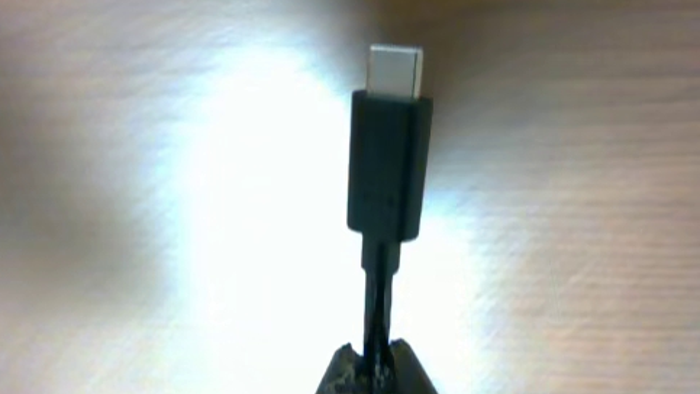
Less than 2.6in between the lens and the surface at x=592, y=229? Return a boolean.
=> False
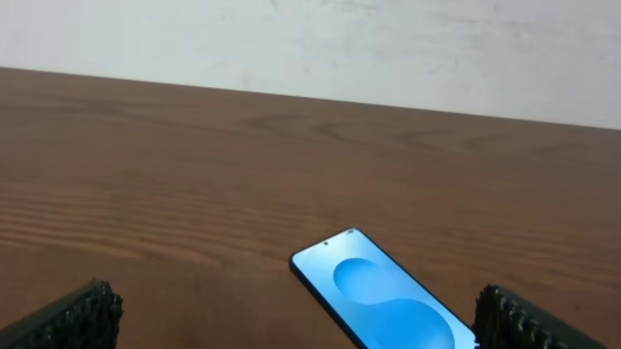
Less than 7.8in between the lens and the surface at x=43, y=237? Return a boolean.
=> False
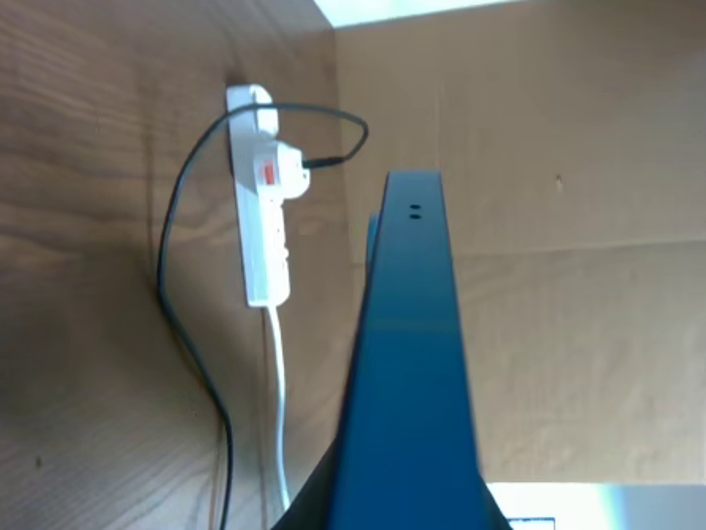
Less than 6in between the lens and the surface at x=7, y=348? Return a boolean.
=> False
